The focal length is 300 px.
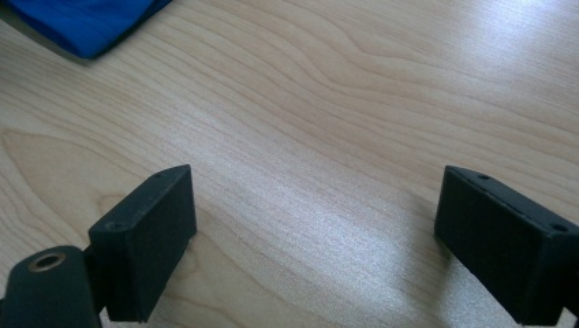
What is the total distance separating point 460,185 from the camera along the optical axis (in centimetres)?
7.7

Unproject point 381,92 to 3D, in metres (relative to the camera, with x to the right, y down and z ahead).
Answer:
(0.040, -0.031, 0.129)

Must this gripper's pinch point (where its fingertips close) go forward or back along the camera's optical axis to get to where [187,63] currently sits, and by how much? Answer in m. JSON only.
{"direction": "forward", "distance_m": 0.025}

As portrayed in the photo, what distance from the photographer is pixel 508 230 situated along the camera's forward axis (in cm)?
6.4

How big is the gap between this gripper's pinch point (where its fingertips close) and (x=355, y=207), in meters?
0.019

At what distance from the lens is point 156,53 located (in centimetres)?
14.1

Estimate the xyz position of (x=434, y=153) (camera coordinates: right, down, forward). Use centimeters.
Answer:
(5.7, -0.4, 11.5)

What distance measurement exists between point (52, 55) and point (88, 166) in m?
0.071

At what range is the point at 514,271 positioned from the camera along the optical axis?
0.208 feet

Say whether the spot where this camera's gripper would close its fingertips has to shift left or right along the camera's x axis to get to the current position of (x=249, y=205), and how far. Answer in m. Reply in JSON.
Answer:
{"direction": "left", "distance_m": 0.023}

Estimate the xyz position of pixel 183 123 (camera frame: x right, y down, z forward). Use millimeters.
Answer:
(-43, -16, 122)

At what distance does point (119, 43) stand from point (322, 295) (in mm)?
147

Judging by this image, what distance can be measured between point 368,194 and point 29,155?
13.0cm

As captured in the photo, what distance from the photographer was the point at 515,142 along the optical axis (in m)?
0.117

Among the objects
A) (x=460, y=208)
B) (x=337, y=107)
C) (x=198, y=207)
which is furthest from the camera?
(x=337, y=107)

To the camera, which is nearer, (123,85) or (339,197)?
(339,197)

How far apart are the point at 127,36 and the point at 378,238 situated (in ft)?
0.491

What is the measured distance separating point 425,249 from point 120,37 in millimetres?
165

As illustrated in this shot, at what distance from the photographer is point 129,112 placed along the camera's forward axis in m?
0.124

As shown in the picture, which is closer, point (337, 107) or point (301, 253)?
point (301, 253)

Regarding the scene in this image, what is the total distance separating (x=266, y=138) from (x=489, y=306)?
92 millimetres

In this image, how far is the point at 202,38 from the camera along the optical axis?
146mm

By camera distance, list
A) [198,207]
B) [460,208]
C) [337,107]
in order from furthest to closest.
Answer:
[337,107]
[198,207]
[460,208]

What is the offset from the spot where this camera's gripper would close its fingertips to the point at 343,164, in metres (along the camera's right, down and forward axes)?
(0.012, -0.006, 0.000)

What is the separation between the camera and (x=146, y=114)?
0.124 meters

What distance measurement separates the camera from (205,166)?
0.112 meters

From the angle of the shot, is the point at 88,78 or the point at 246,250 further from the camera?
the point at 88,78
